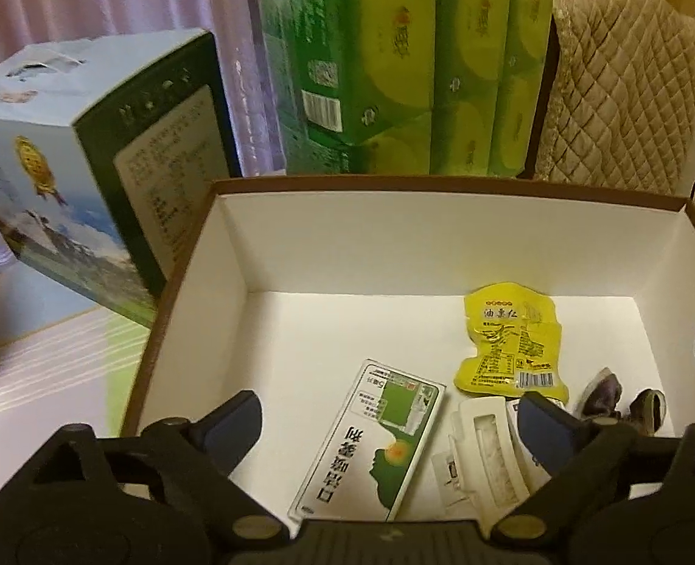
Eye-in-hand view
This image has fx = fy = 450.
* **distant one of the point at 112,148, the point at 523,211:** the point at 523,211
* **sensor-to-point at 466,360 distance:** 30.4cm
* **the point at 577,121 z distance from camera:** 48.6cm
